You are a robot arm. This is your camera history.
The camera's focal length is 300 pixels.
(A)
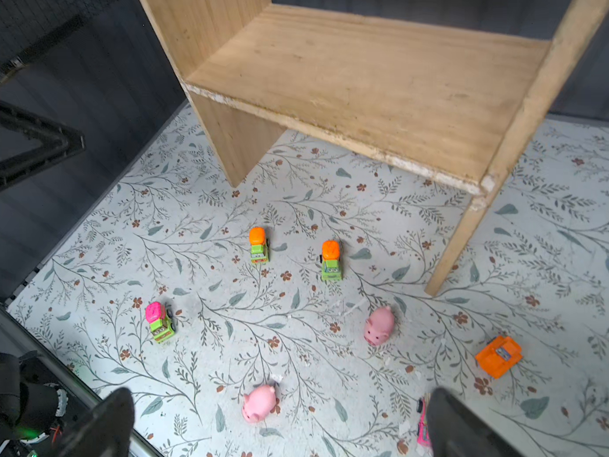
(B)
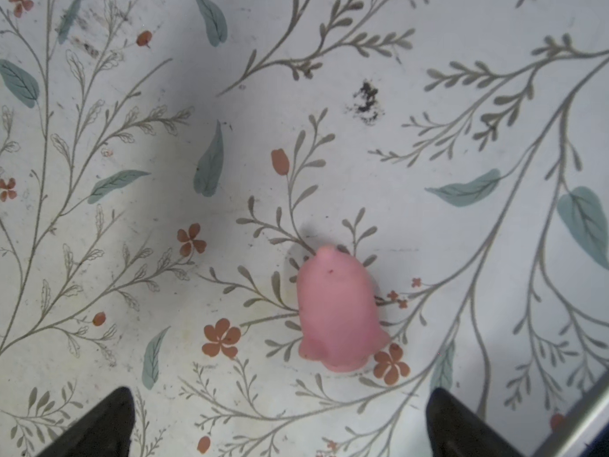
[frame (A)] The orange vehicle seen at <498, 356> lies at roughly 33.5 centimetres from the camera.
